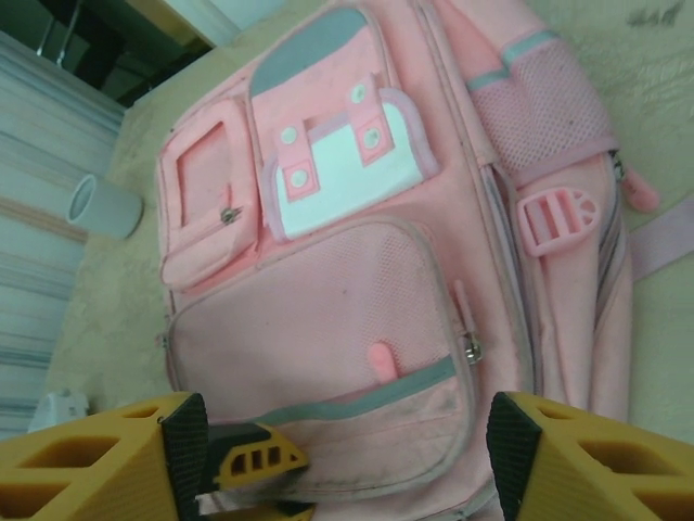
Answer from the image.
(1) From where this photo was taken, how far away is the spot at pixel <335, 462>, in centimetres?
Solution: roughly 22.3 cm
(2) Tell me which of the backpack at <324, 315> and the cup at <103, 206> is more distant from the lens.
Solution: the cup
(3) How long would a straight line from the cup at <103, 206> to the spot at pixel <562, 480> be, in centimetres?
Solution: roughly 63.9 cm
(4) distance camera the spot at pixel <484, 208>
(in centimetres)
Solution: roughly 21.5 cm
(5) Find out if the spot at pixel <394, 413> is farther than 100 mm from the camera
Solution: yes
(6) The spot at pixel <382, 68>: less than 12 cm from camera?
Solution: no
